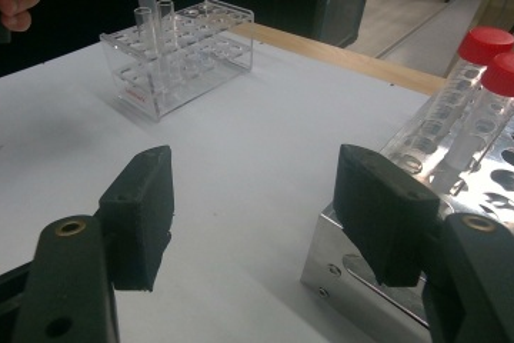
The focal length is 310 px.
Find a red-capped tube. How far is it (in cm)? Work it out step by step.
Pixel: (487, 49)
Edges: (479, 65), (492, 27)
Span in the image = sqrt((492 - 479)^2 + (65 - 27)^2) = 40 px
Real span ≈ 2.1 cm
Distance = focal length * real span / span in the image = 310 * 2.1 / 40 = 16.3 cm
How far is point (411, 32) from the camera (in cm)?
223.0
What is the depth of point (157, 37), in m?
0.310
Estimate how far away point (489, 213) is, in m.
0.152
